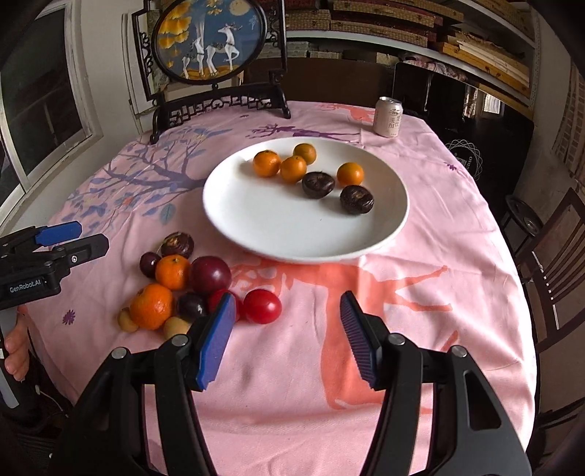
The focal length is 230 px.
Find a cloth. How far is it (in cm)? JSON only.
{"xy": [287, 405], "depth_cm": 13.4}
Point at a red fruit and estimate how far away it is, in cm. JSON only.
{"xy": [210, 275], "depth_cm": 18.3}
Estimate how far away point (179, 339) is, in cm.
7.0
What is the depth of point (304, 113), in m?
0.56
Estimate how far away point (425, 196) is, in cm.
29.3
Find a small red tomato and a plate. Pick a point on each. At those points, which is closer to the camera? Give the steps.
Small red tomato: pixel (263, 308), depth ~ 17.0 cm
Plate: pixel (267, 215), depth ~ 26.4 cm
Depths: 17.0 < 26.4
Answer: small red tomato
